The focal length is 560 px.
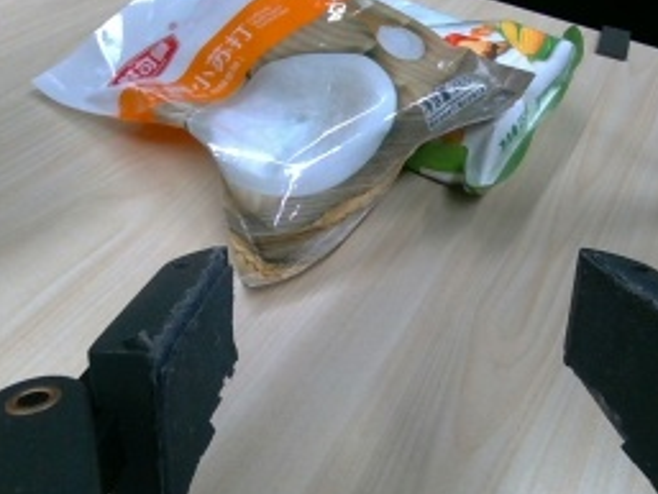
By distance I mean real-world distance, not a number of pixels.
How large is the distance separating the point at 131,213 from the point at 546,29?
32.0 cm

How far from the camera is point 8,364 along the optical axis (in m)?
0.193

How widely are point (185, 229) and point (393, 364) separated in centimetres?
10.6

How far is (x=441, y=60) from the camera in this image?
25.4cm

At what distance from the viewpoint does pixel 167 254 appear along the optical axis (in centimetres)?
23.0

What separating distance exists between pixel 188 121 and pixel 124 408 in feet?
0.610

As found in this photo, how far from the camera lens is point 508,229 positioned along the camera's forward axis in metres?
0.250

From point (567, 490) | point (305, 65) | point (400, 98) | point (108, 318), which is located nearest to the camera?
point (567, 490)

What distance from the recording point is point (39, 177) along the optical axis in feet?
0.847

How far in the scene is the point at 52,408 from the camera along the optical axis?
66 mm

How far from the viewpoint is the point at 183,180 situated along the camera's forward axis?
26.2 centimetres

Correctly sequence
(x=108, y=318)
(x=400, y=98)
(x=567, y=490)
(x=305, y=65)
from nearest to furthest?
(x=567, y=490), (x=108, y=318), (x=400, y=98), (x=305, y=65)

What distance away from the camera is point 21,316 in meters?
0.206

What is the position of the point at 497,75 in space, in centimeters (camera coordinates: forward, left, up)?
(24.3, -7.5, 7.6)

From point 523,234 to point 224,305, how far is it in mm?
186

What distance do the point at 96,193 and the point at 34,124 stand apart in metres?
0.067

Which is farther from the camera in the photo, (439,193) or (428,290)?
(439,193)

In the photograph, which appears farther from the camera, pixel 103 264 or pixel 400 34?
pixel 400 34

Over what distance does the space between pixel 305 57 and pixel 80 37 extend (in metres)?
0.171

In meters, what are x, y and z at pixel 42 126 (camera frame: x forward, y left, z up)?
(0.285, 0.144, 0.061)

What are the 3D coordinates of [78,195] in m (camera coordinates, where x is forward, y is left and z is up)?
(0.251, 0.111, 0.023)

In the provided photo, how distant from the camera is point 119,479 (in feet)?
0.234
